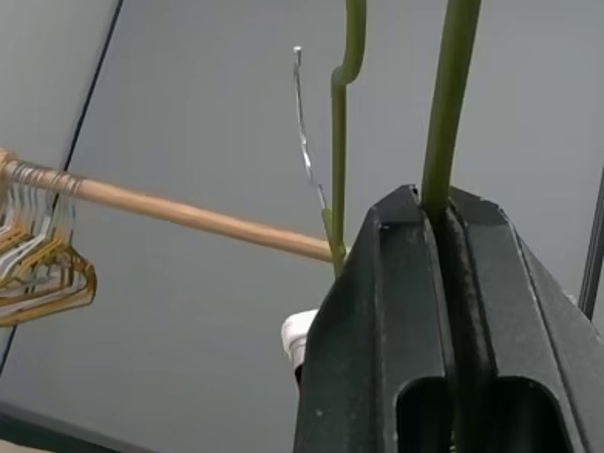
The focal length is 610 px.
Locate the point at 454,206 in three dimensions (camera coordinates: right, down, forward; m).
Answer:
(0.021, -0.003, 0.082)

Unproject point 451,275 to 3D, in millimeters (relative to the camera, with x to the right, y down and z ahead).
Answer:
(19, 6, 75)

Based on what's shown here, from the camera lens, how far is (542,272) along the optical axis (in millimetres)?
72

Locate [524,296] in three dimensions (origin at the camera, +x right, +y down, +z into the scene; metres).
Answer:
(0.026, 0.008, 0.068)

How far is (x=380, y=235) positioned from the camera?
0.255 ft

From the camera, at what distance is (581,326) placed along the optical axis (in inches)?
2.63

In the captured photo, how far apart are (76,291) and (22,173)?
0.202 metres

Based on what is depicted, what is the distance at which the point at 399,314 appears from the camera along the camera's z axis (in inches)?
2.64

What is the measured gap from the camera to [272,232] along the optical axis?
2.605 ft

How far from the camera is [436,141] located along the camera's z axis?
0.269 ft

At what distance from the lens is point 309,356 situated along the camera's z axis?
0.227 feet

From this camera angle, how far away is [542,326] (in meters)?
0.065

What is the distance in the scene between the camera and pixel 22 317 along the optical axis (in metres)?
0.754

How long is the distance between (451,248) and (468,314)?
12 millimetres
